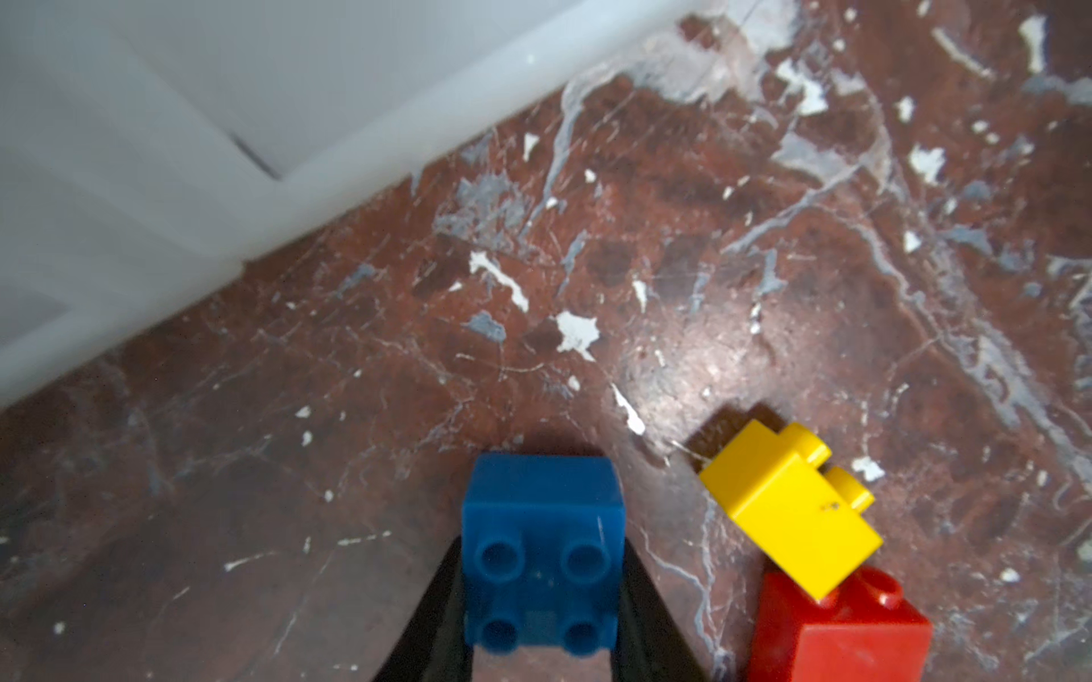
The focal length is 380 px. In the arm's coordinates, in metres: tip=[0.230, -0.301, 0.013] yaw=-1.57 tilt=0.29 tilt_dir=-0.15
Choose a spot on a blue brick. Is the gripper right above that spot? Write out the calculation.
Blue brick: at (541, 552)
Spot straight below the gripper: (543, 555)
Error right in the image ≈ -0.001 m
Error up in the image ≈ 0.016 m
Image right, in the arm's axes = (cos(yaw), sin(yaw)) = (cos(-1.57), sin(-1.57)) = (0.001, -1.000)
Image up, in the arm's axes = (-sin(yaw), cos(yaw)) = (1.000, 0.001)
Move = error right × image right + error up × image up = -0.001 × (0.001, -1.000) + 0.016 × (1.000, 0.001) = (0.016, 0.001) m
Goal = tip + move = (0.230, -0.301) + (0.016, 0.001) = (0.246, -0.300) m
Distance to move = √(0.016² + 0.001²) = 0.016 m
Lined up (within 0.02 m)? 0.016 < 0.02, so yes
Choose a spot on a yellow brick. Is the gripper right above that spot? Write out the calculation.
Yellow brick: at (789, 507)
Spot straight below the gripper: (543, 555)
Error right in the image ≈ 0.051 m
Error up in the image ≈ 0.020 m
Image right, in the arm's axes = (cos(yaw), sin(yaw)) = (cos(-1.57), sin(-1.57)) = (0.001, -1.000)
Image up, in the arm's axes = (-sin(yaw), cos(yaw)) = (1.000, 0.001)
Move = error right × image right + error up × image up = 0.051 × (0.001, -1.000) + 0.020 × (1.000, 0.001) = (0.020, -0.051) m
Goal = tip + move = (0.230, -0.301) + (0.020, -0.051) = (0.250, -0.352) m
Distance to move = √(0.020² + (-0.051)²) = 0.055 m
Lined up (within 0.02 m)? 0.055 ≥ 0.02, so no
